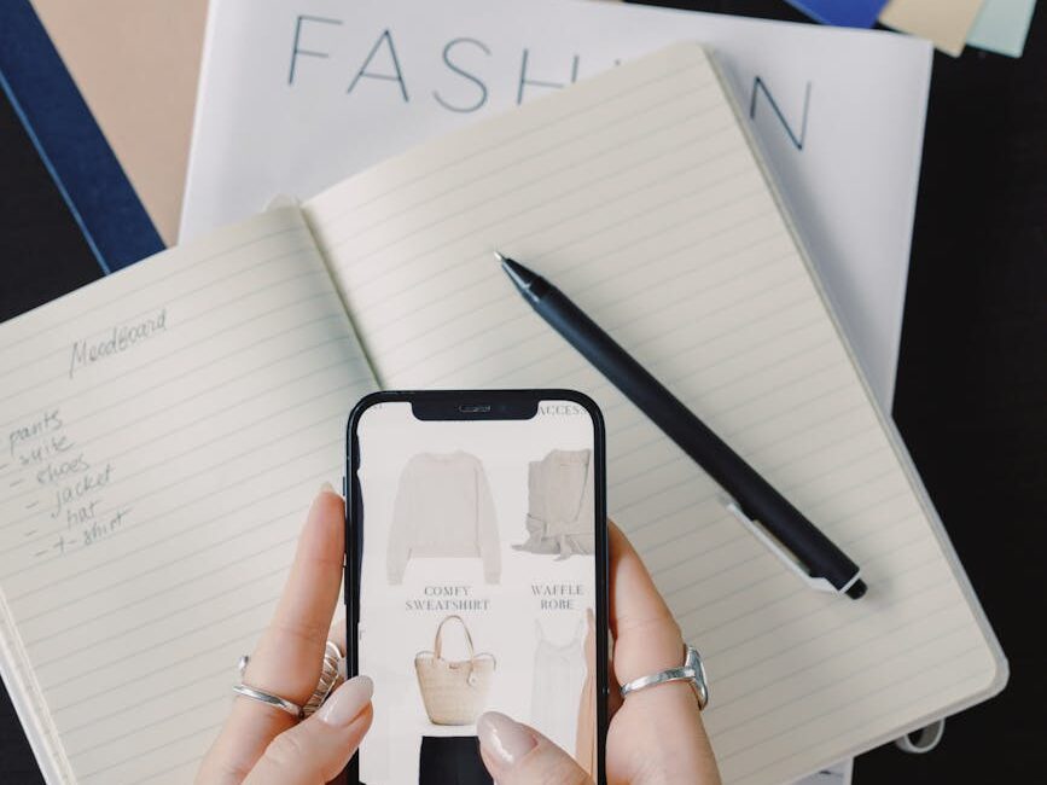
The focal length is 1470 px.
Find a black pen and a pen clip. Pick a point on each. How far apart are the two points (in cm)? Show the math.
Black pen: at (694, 443), depth ≈ 40.6 cm
Pen clip: at (778, 548), depth ≈ 40.7 cm
Offset in the image plane ≈ 3.7 cm
Depth offset = 40.7 - 40.6 = 0.1 cm
Total distance = √(offset in the image plane² + depth offset²) = √(3.7² + 0.1²) = 3.7 cm
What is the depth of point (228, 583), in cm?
40.1
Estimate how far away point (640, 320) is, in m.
0.41
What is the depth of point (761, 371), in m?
0.41
